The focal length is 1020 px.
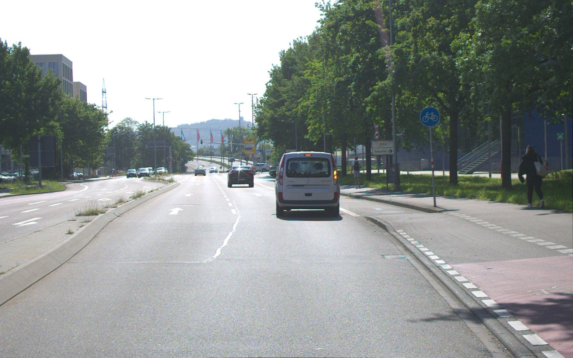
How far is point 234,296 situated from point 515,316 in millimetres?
3186

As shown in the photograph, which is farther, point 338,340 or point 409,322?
point 409,322

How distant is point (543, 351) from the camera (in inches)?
314

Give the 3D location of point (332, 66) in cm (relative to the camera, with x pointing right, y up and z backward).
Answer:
(359, 816, -7713)

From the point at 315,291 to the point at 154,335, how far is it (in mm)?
3282

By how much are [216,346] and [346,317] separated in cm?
190

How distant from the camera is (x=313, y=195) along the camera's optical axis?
27.3 meters

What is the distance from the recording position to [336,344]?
853 centimetres

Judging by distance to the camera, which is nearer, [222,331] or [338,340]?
[338,340]

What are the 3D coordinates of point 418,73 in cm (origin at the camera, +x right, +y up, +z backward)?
(700, 530, -5343)

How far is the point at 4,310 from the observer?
10.2 m

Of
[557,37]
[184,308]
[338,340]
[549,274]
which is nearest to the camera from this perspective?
[338,340]

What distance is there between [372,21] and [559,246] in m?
36.3

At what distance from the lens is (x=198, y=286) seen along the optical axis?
12329 mm

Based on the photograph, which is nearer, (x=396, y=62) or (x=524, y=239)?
(x=524, y=239)

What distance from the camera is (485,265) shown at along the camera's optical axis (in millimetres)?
14103

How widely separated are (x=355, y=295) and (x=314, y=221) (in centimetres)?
1406

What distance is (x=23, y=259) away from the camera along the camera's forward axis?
14.1 metres

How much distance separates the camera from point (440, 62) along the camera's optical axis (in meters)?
42.8

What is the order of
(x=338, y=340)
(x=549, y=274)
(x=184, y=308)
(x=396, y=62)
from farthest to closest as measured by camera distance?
(x=396, y=62) > (x=549, y=274) > (x=184, y=308) > (x=338, y=340)

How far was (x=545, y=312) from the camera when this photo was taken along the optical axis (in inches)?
388

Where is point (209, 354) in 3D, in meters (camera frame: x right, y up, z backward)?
(-0.58, -1.38, -7.93)

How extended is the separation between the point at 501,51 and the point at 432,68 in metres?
14.5
